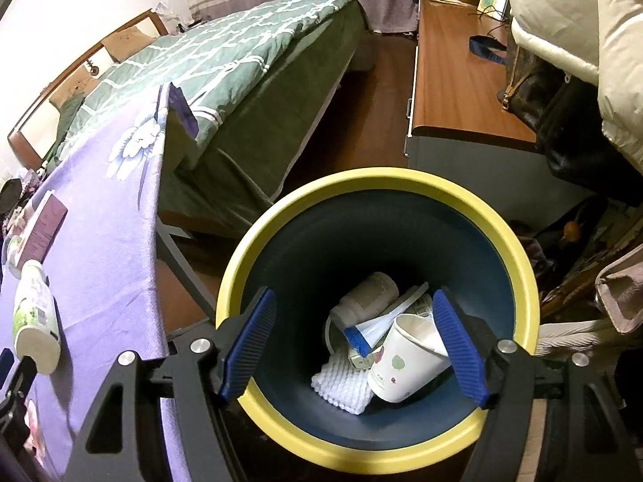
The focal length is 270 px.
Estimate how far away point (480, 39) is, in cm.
63.9
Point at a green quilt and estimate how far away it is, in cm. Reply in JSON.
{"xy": [226, 55], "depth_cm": 85.2}
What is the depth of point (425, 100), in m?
0.507
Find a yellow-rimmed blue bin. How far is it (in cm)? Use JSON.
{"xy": [413, 226], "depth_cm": 25.4}
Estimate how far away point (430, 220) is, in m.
0.242
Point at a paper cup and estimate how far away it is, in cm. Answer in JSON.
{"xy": [411, 356], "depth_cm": 23.2}
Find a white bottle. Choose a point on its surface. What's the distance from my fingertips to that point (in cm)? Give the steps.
Where the fingertips would meet: pixel (355, 298), depth: about 12.9 cm
White bottle: pixel (371, 296), depth: about 32.2 cm
Ahead = object depth - fingertip depth = 32.2 - 12.9 = 19.3 cm
Right of the fingertips: about 2.2 cm
Down from the fingertips: about 5.2 cm
Straight-line distance = sqrt(ahead^2 + right^2 + down^2) = sqrt(19.3^2 + 2.2^2 + 5.2^2) = 20.1 cm
